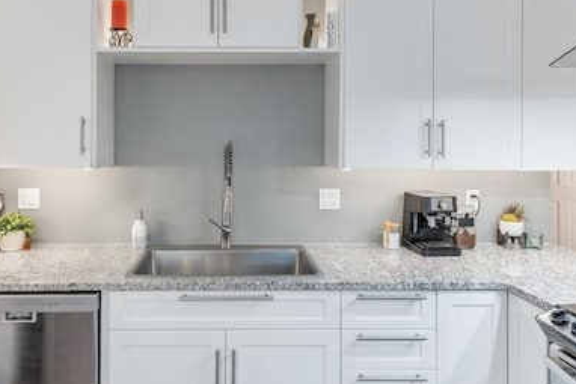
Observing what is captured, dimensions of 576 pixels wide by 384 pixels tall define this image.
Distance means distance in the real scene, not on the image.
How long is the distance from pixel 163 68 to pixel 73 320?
1302 mm

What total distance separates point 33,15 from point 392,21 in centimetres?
166

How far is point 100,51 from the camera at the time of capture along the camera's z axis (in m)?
1.86

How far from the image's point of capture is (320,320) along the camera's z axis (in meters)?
1.80

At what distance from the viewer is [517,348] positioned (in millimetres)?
1854

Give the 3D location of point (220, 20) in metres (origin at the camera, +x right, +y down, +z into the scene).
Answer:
(-0.31, -0.79, 1.90)

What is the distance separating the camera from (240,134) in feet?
7.60

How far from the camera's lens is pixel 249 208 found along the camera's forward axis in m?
2.36

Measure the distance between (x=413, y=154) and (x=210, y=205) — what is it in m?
1.06

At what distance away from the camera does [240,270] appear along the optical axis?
2.28m

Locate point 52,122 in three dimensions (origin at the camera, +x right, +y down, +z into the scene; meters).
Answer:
(-1.09, -0.32, 1.85)

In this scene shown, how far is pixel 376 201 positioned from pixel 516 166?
67 centimetres

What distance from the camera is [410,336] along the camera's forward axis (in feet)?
6.03

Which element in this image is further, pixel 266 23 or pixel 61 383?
pixel 266 23

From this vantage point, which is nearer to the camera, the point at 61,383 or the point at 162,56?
the point at 61,383

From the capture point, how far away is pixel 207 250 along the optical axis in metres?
2.26

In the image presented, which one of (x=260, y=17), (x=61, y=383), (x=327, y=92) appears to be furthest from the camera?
(x=327, y=92)

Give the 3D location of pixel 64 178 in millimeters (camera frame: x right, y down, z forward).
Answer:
(-1205, -72, 2196)

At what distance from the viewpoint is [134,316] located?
5.56 ft

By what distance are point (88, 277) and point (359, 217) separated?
1414 mm

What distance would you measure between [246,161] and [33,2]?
1290 mm

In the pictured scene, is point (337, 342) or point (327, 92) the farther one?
point (327, 92)

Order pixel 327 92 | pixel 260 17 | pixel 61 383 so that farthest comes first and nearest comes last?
pixel 327 92 → pixel 260 17 → pixel 61 383
